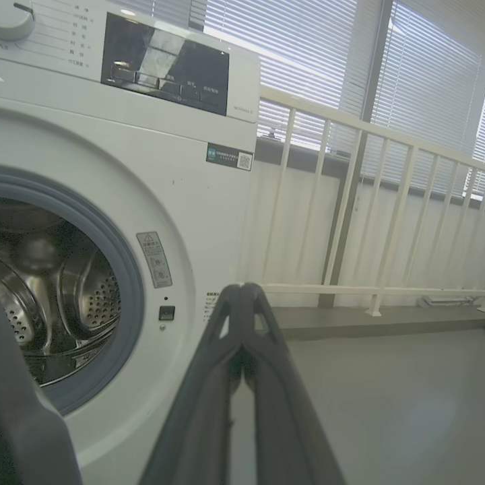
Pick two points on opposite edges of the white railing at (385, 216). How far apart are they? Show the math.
Real size ≈ 77.3 cm
Endpoints: (359, 298), (412, 136)
Apparent size = sqrt((412 - 359)^2 + (298 - 136)^2) = 170 px
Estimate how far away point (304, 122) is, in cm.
134.0
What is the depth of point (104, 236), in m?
0.394
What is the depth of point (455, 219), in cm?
172.0
